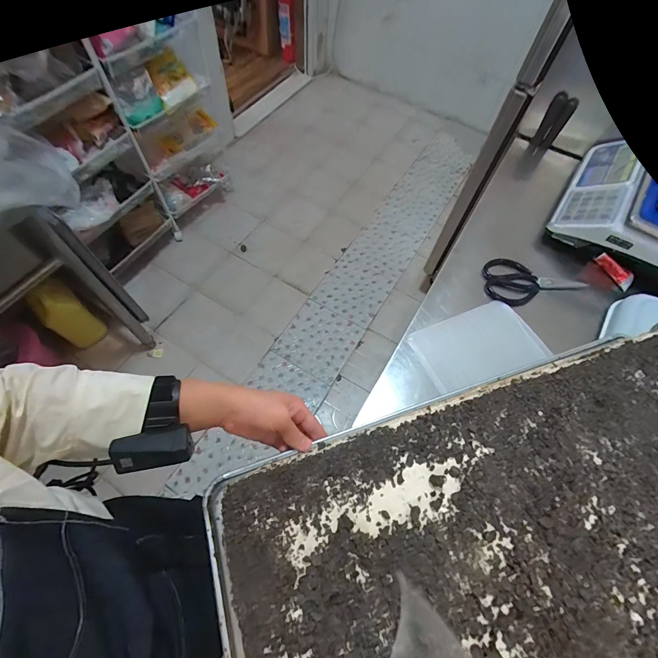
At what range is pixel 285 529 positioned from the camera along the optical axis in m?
0.29

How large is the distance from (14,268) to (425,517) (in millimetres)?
1036

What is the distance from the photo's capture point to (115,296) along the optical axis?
116.6cm

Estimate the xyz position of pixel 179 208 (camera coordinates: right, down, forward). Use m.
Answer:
(-0.665, -0.535, 1.484)

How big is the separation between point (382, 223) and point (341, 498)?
5.231ft

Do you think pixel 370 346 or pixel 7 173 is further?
pixel 370 346

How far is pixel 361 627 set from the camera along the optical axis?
25.8cm

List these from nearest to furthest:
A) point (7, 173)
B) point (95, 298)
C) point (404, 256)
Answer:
1. point (7, 173)
2. point (95, 298)
3. point (404, 256)

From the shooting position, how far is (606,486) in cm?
31.4

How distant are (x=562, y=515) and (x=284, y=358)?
1134mm

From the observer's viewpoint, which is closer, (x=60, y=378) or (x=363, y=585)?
(x=363, y=585)

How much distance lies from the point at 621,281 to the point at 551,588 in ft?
1.97

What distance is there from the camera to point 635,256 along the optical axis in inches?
23.64

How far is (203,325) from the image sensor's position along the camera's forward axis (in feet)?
4.44

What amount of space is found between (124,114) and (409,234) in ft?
4.09

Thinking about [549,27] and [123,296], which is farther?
[123,296]

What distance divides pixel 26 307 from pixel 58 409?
109.8 centimetres

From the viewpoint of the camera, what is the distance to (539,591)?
0.27m

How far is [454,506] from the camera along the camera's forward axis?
0.986 ft

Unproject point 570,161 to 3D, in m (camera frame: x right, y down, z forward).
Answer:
(0.589, -0.409, 0.814)

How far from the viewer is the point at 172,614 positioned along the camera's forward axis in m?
0.32

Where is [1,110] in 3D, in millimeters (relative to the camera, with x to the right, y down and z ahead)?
(-726, -485, 739)

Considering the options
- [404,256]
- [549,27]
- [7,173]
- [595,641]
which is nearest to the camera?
[595,641]
